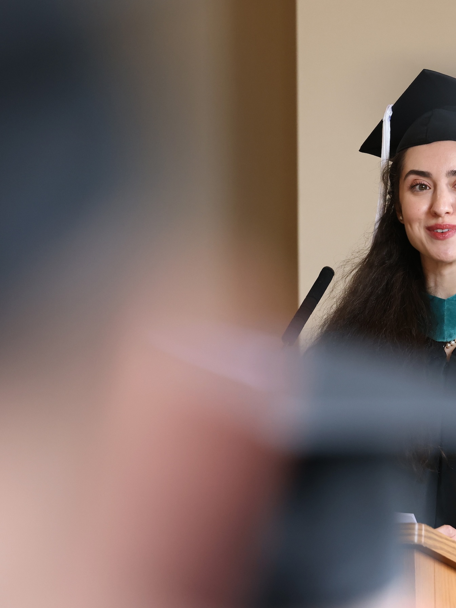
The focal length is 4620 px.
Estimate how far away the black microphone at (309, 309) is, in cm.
618.0
